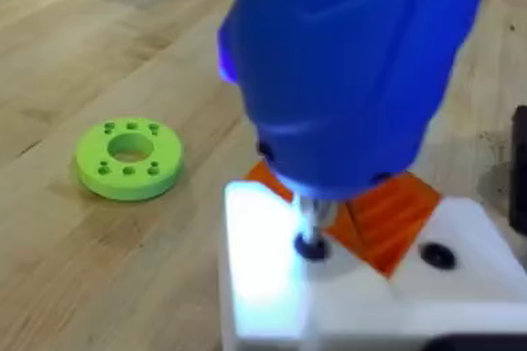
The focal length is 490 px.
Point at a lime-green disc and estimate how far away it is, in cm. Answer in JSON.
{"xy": [129, 148], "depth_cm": 42.8}
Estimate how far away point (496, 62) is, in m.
0.631
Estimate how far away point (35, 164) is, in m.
0.411
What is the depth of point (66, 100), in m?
0.488
